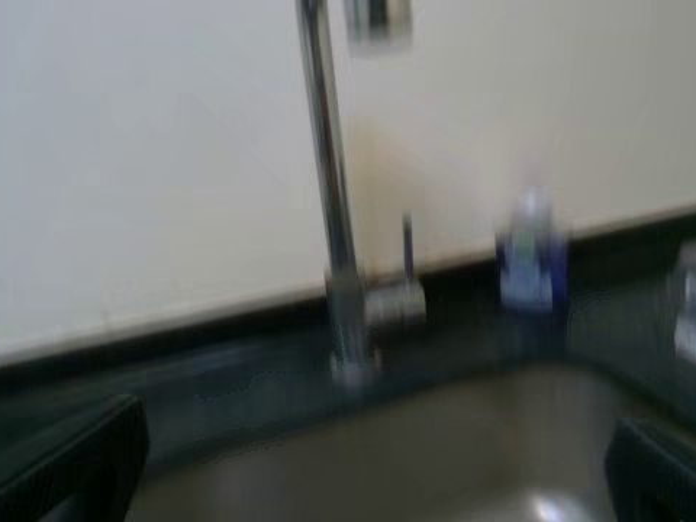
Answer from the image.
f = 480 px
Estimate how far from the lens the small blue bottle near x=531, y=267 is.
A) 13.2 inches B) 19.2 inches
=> B) 19.2 inches
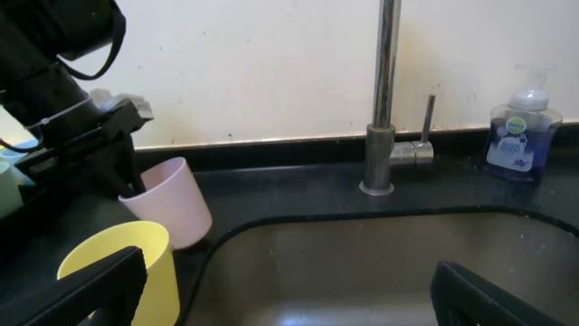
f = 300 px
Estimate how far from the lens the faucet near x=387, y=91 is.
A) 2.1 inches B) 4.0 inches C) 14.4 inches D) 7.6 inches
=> C) 14.4 inches
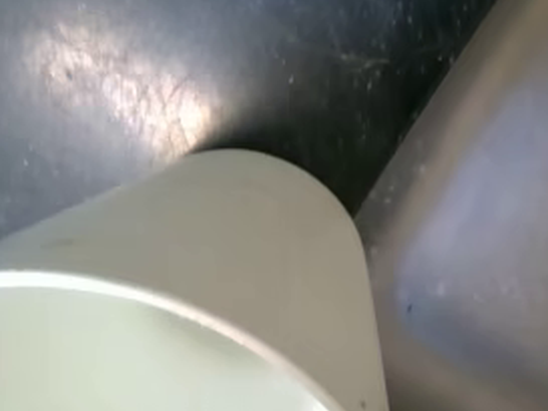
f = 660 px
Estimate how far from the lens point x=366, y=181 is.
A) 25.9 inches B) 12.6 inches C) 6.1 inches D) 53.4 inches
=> C) 6.1 inches
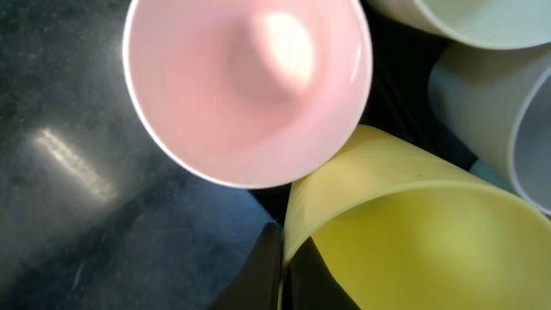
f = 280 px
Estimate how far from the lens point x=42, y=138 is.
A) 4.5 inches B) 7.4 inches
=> B) 7.4 inches
